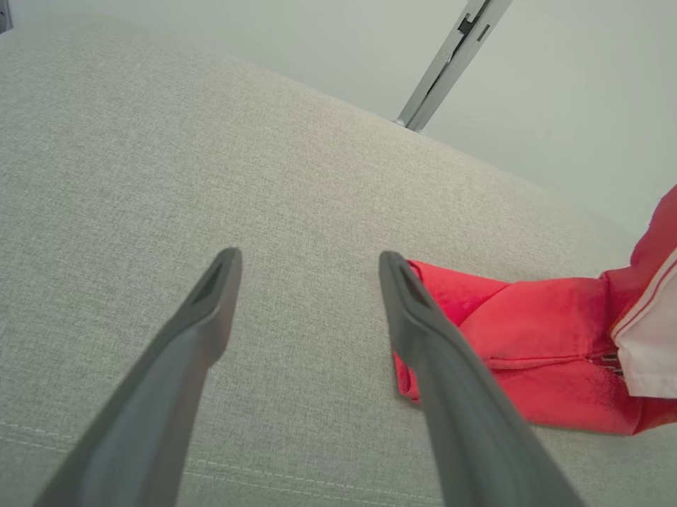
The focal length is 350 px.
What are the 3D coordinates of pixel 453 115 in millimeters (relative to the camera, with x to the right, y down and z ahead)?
(283, -345, 871)

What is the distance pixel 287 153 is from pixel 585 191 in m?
1.002

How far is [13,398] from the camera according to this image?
0.162m

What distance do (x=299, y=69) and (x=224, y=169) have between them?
60.8 centimetres

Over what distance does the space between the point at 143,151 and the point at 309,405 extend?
23.7 centimetres

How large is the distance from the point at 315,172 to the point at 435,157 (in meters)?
0.225

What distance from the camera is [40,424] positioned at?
165 mm

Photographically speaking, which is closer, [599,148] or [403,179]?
[403,179]

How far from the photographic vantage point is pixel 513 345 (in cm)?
28.7

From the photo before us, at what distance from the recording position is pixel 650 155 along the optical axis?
0.921 meters

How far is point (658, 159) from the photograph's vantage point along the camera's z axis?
0.929 m

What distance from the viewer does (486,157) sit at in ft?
3.115

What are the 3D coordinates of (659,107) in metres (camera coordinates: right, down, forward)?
(0.750, -0.343, 0.834)

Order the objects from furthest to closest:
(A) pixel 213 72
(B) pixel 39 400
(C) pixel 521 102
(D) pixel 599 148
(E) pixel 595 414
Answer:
1. (D) pixel 599 148
2. (C) pixel 521 102
3. (A) pixel 213 72
4. (E) pixel 595 414
5. (B) pixel 39 400

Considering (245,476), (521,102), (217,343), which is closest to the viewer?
(217,343)

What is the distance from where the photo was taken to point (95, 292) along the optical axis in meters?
0.196

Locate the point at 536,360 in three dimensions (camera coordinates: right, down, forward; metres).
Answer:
(0.156, 0.085, 0.288)

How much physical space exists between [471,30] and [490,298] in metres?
0.685

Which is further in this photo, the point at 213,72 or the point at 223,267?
the point at 213,72

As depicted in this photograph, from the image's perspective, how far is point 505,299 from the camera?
0.303 meters

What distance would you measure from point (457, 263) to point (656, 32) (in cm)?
80.9

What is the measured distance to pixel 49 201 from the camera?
0.691ft
